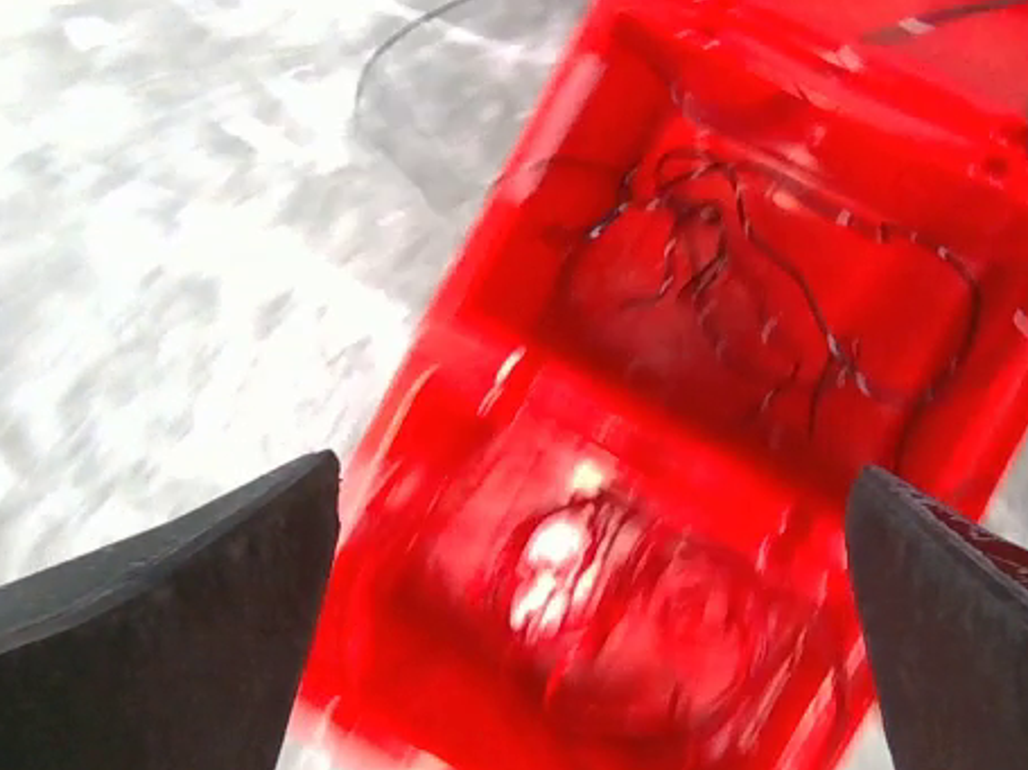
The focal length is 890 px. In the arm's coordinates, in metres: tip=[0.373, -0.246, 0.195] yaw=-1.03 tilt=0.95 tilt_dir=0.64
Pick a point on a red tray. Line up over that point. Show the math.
Red tray: pixel (590, 642)
Spot straight below the gripper: (656, 460)
Error right in the picture ≈ -0.033 m
Error up in the picture ≈ -0.070 m
Picture right, in the arm's axes = (cos(yaw), sin(yaw)) = (cos(-1.03), sin(-1.03)) = (0.515, -0.857)
Picture up, in the arm's axes = (-sin(yaw), cos(yaw)) = (0.857, 0.515)
Move = error right · picture right + error up · picture up = -0.033 · (0.515, -0.857) + (-0.070) · (0.857, 0.515) = (-0.077, -0.008) m
Goal = tip + move = (0.373, -0.246) + (-0.077, -0.008) = (0.296, -0.254) m
Length of the move = √((-0.077)² + (-0.008)²) = 0.077 m
Lined up before moving (within 0.02 m)? 0.077 ≥ 0.02, so no
